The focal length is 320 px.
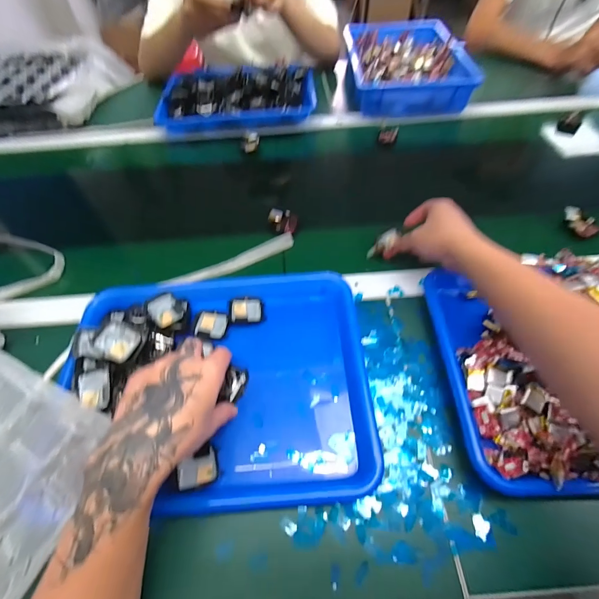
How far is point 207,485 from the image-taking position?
30.6 centimetres

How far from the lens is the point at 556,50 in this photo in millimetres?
720

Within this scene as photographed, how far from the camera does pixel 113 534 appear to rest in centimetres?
21.0

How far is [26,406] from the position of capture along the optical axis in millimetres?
294

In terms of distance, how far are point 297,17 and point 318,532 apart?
949 millimetres

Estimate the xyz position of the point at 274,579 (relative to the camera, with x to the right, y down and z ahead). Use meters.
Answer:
(-0.022, 0.241, 0.275)

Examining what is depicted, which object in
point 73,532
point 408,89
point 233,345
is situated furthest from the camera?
point 408,89

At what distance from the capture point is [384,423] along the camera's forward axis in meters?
0.340

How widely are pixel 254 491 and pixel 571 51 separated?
1042mm

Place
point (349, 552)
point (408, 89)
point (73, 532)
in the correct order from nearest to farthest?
point (73, 532), point (349, 552), point (408, 89)

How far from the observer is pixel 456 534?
11.32 inches

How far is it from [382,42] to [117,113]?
67.7 cm

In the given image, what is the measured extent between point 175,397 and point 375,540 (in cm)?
21.9

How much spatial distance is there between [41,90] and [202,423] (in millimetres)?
789

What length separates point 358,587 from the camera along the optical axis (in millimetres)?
273

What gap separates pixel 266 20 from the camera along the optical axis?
84.6 cm

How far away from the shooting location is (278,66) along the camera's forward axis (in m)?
0.801

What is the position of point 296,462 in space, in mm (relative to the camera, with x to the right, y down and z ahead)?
(-3, 163, 322)

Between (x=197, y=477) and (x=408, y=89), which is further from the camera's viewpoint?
(x=408, y=89)

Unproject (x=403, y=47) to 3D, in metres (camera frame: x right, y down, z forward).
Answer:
(0.267, -0.648, 0.826)

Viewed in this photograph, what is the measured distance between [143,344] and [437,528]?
1.131 ft

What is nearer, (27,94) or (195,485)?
(195,485)

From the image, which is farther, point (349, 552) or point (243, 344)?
point (243, 344)
